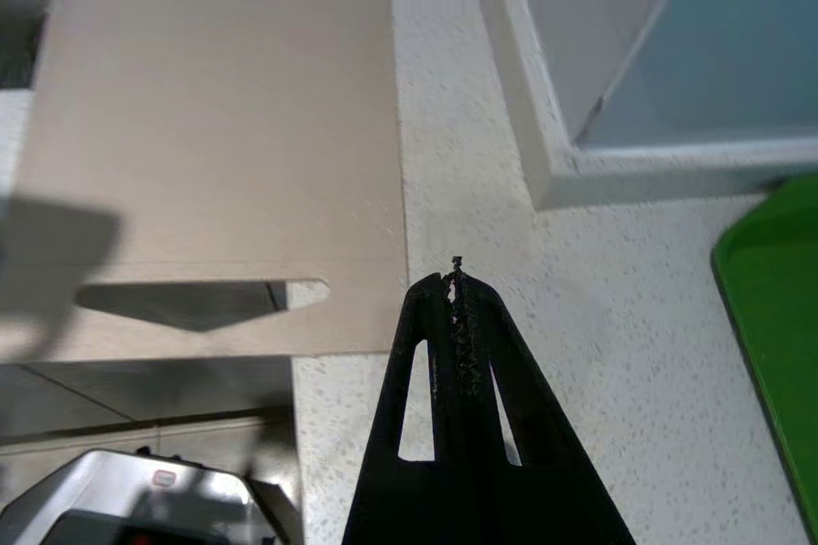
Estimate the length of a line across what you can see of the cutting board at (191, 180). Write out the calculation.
Real span ≈ 24.3 cm
Endpoints: (16, 180), (400, 180)
Span in pixels = 400 - 16 = 384 px
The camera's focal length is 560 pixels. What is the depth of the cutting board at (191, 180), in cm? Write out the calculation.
Depth = focal length × real span / span in pixels = 560 × 24.3 / 384 = 35.4 cm
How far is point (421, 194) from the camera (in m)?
0.370
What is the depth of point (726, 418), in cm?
32.0
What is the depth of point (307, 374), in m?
0.320
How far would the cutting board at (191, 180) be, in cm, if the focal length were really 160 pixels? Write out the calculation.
Depth = focal length × real span / span in pixels = 160 × 24.3 / 384 = 10.1 cm
